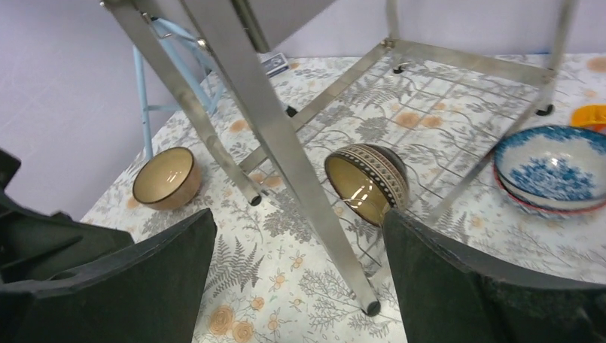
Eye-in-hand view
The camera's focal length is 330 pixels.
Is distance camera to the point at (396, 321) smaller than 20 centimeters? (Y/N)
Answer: N
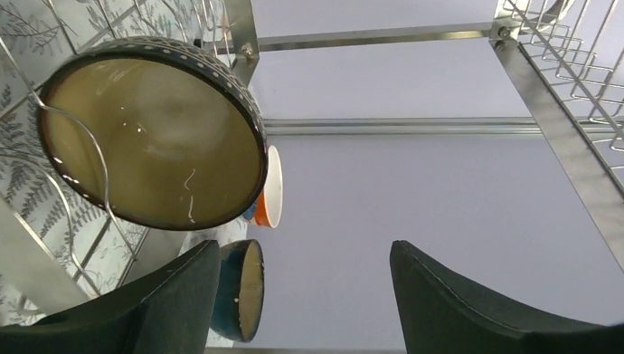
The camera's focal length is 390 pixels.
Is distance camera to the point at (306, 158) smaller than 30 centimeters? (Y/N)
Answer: N
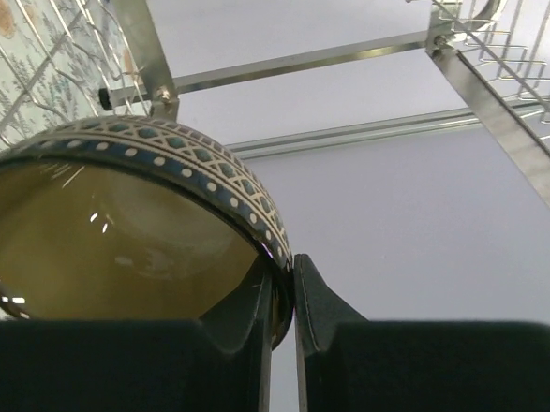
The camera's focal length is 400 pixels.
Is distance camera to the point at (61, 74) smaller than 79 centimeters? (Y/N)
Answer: Y
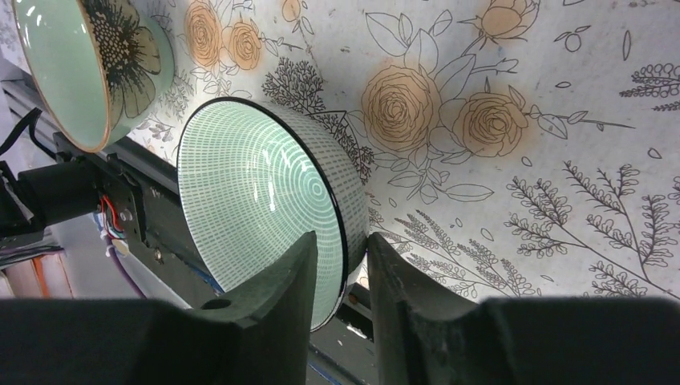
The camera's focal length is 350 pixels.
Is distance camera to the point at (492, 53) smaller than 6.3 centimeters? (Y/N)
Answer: N
